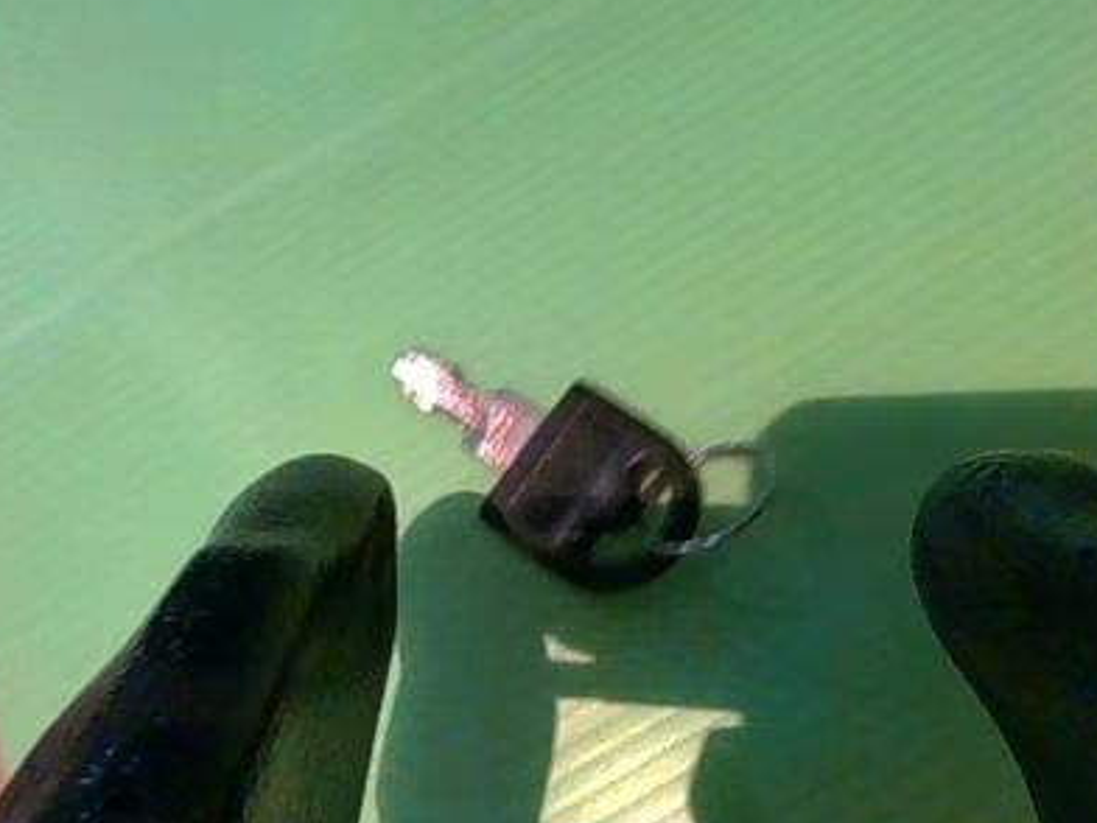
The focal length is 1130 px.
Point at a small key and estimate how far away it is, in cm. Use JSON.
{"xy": [600, 496], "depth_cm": 12.7}
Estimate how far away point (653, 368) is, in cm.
13.4
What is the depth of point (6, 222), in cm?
16.4
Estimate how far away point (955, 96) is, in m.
0.140
